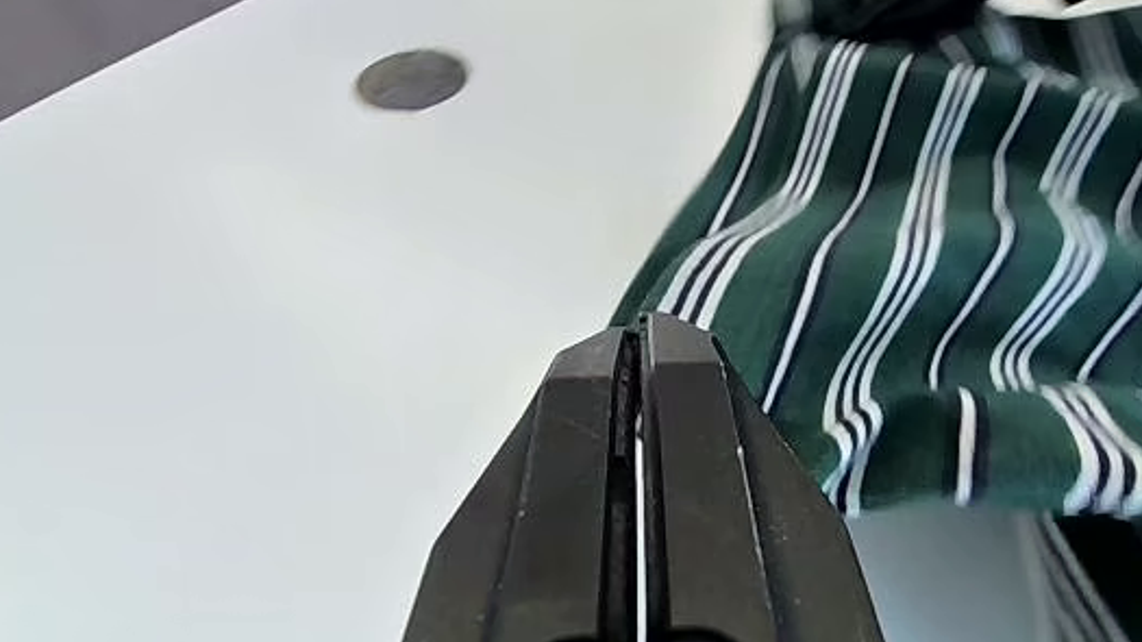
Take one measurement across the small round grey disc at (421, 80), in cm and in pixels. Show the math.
Real size: about 6.4 cm
Opposite edges: (355, 80), (466, 80)
Size in pixels = 466 - 355 = 111 px
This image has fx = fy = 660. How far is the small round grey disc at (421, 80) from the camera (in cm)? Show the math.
Depth = focal length * real size / size in pixels = 660 * 6.4 / 111 = 38.1 cm
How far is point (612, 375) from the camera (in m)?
0.080
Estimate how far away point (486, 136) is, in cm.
34.1
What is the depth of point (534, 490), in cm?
6.4
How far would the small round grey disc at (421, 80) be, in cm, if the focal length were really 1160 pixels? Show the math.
Depth = focal length * real size / size in pixels = 1160 * 6.4 / 111 = 66.9 cm
